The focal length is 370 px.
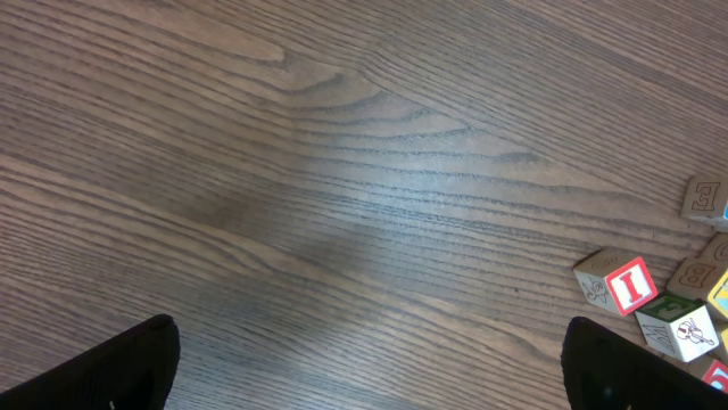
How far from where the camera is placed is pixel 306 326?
0.798 feet

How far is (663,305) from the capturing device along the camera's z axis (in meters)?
0.259

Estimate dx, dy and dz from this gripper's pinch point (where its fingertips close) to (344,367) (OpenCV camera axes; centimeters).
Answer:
(-1.3, 7.4, 15.2)

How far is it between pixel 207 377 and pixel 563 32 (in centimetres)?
33.8

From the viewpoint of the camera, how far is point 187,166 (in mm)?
231

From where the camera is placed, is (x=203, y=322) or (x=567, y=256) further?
(x=567, y=256)

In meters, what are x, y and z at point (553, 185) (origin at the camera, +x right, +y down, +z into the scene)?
(0.134, -0.015, 0.262)

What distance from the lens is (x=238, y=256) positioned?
237 millimetres

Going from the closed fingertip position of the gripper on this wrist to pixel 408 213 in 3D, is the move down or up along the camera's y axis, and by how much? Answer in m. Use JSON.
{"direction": "up", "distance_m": 0.029}

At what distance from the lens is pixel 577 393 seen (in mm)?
83

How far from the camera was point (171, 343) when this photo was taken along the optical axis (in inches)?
3.40

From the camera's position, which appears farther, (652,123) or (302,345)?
(652,123)

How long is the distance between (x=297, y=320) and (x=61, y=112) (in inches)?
7.61

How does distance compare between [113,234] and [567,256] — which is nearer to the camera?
[113,234]

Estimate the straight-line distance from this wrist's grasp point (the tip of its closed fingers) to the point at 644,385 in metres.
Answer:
0.059

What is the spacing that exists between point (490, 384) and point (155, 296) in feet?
0.767

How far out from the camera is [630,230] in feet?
0.887

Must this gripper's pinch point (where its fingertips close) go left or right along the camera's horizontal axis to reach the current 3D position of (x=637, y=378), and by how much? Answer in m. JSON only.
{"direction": "right", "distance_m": 0.050}

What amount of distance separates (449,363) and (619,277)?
4.90 inches

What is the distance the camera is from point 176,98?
0.754 ft

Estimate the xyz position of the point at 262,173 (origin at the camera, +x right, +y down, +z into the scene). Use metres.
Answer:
(-0.066, -0.021, 0.237)

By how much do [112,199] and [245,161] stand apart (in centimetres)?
8.4

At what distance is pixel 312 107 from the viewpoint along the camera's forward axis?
9.45 inches

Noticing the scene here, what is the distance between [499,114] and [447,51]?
5.6cm

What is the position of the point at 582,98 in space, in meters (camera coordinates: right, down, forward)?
(0.156, -0.077, 0.263)
